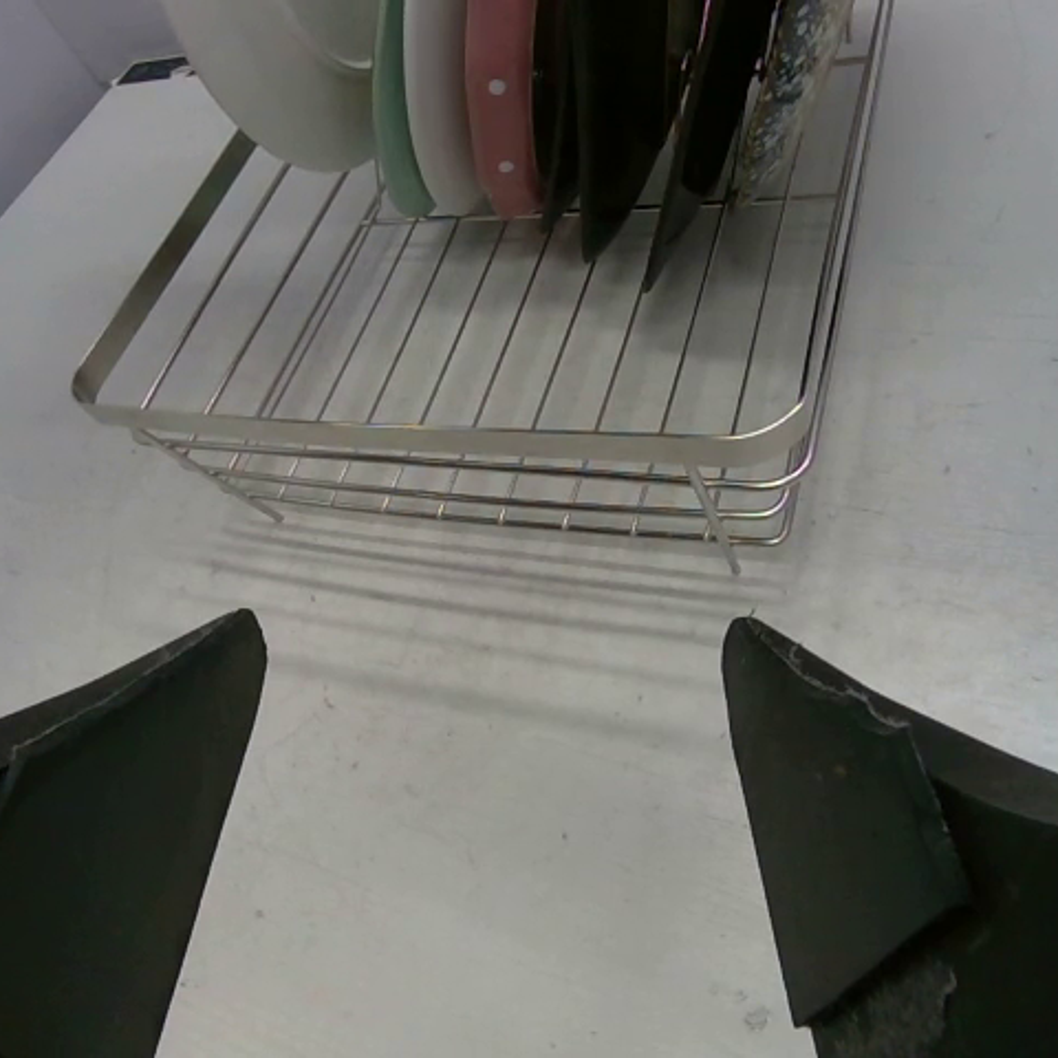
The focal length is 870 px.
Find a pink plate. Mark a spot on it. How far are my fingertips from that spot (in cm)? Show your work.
Where the fingertips would meet: pixel (490, 638), depth ≈ 14.9 cm
Pink plate: pixel (490, 115), depth ≈ 37.7 cm
Ahead = object depth - fingertip depth = 37.7 - 14.9 = 22.8 cm
Right of the fingertips ≈ -1.0 cm
Down from the fingertips ≈ -20.4 cm
Total distance = √(ahead² + right² + down²) = √(22.8² + (-1.0)² + (-20.4)²) = 30.6 cm
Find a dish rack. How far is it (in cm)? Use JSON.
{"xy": [435, 369], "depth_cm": 46.4}
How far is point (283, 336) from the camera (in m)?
0.527
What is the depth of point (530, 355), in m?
0.447
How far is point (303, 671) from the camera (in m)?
0.391
